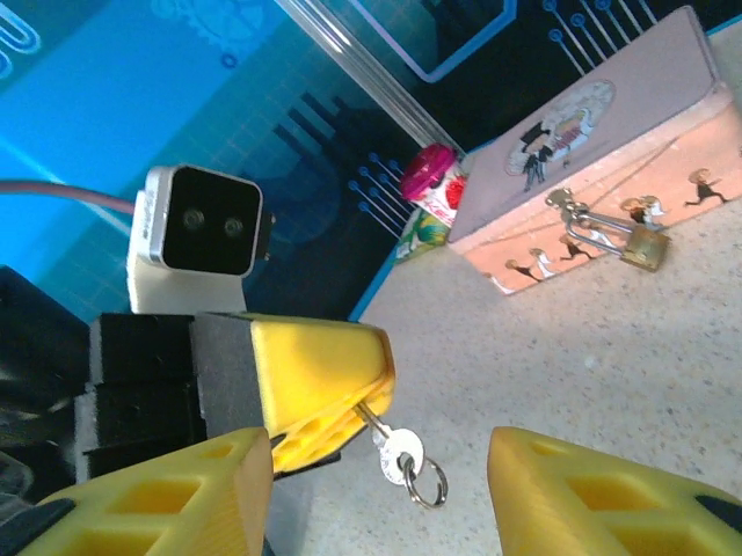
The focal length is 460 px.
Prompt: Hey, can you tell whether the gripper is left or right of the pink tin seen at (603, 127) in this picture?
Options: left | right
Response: left

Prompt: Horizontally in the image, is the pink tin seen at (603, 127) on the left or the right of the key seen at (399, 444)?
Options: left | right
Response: right

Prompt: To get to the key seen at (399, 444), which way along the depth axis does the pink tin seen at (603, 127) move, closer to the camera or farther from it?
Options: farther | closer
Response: closer

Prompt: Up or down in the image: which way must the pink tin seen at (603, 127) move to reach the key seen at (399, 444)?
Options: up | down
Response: down

